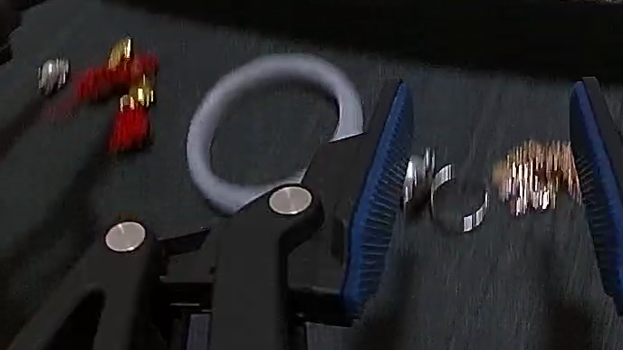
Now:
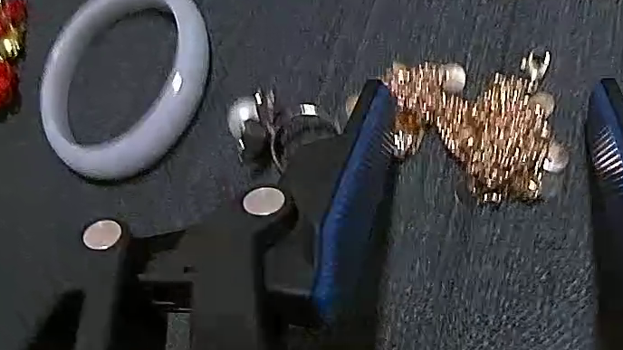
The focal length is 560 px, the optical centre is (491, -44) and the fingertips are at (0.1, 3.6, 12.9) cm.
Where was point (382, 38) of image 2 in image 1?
[517, 122]
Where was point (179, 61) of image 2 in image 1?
[340, 130]
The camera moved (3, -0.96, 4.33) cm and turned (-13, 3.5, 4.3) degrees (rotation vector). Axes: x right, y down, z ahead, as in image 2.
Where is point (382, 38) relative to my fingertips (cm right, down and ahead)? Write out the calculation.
Match in image 1: (517, 122)
Lens distortion: small
With the camera's turn undone = (517, 122) rotated by (13, -3.5, -4.3) degrees = (490, -11)
Parallax in x = 490 - 382 = 108 px
Pixels from centre = 490 - 491 = -1 px
Depth = (focal length * move right - pixels from centre * move ahead) / parallax = (560 * 3 - (-1) * 4.33) / 108 = (1680 - (-4.33)) / 108 = 1684.33 / 108 = 15.6 cm
Right of the camera = (x - centre x) * depth / focal length = (382 - 491) * 15.6 / 560 = -3.0 cm
Down from the camera = (y - centre y) * depth / focal length = (38 - (-44)) * 15.6 / 560 = 2.3 cm
From the fingertips = (right, down, depth) - fingertips = (-3.0, 2.3, 15.6) - (0.1, 3.6, 12.9) = (-3.1, -1.3, 2.7) cm
Between the fingers? no
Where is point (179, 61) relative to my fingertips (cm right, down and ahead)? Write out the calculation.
Match in image 1: (340, 130)
Lens distortion: too large to triangulate
Depth: about 13.9 cm
Right of the camera: about -8.8 cm
Down from the camera: about 3.0 cm
From the fingertips = (right, down, depth) - fingertips = (-8.8, 3.0, 13.9) - (0.1, 3.6, 12.9) = (-8.9, -0.6, 1.0) cm
Between the fingers? no
